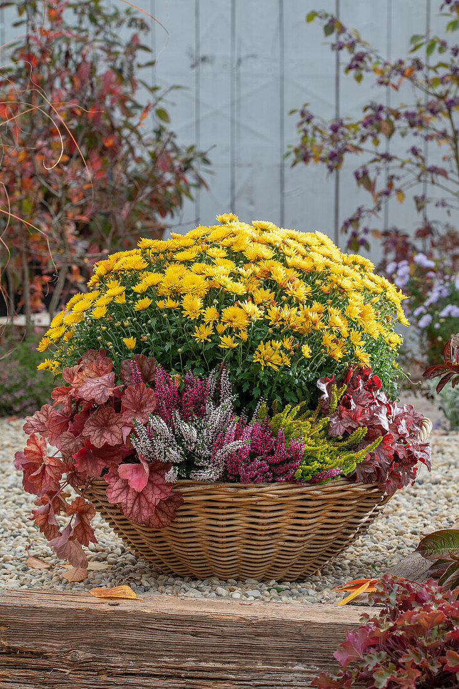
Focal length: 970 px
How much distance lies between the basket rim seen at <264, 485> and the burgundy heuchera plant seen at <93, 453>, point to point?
Around 0.28m.
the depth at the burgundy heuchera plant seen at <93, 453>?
Around 1.56m.
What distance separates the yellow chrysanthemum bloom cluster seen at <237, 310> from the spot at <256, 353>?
Around 0.08m.
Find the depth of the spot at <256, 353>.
Around 1.58m.
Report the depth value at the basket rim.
Around 1.54m.
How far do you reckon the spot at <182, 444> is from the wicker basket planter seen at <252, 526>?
Around 0.17m.
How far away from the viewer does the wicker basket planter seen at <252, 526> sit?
Around 1.56m.
